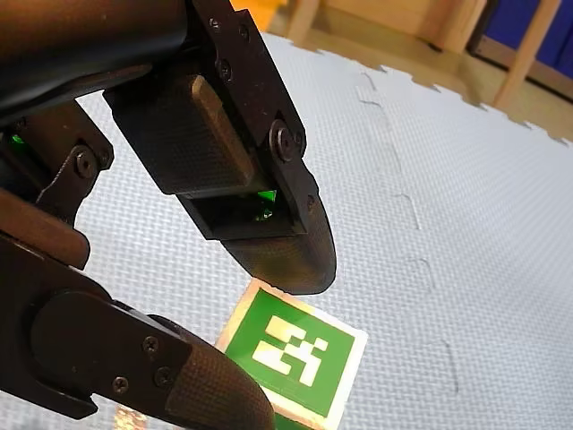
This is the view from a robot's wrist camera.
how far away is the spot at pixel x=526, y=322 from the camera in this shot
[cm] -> Along the camera's viewing axis, the spot at pixel x=526, y=322 is 31.4 centimeters out.
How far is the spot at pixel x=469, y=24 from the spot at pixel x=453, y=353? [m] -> As the crow flies, the spot at pixel x=469, y=24 to the spot at pixel x=453, y=353 is 2.333 meters.
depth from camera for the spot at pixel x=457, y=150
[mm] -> Seen from the camera, the spot at pixel x=457, y=150 lies at a depth of 433 millimeters.
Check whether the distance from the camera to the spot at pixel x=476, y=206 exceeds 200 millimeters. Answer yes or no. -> Yes.
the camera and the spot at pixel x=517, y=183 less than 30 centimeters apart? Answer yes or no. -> No.
